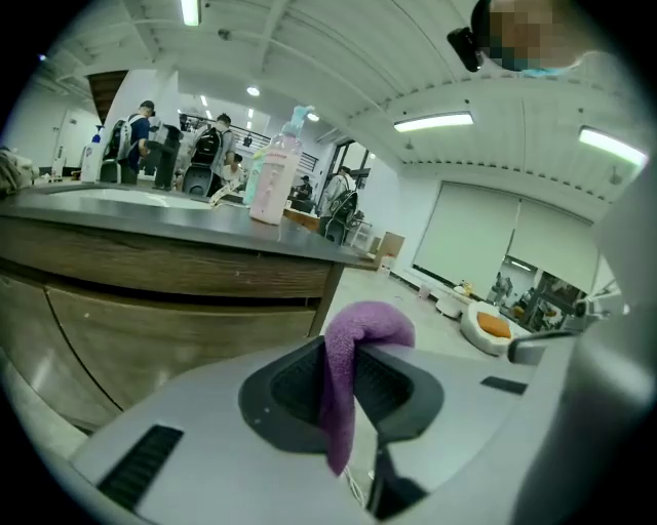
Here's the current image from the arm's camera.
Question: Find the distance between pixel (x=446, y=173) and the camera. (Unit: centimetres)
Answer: Pixel (x=446, y=173) sits about 266.8 centimetres away.

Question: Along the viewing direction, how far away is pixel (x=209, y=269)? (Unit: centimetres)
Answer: Estimated at 11.5 centimetres.

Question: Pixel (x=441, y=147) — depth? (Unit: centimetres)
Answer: 216.2 centimetres.

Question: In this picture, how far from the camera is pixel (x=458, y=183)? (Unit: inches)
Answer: Maybe 100.0 inches.

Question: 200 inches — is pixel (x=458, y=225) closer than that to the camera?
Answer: Yep.

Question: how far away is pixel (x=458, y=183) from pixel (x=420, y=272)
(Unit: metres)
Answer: They're about 2.135 metres apart.

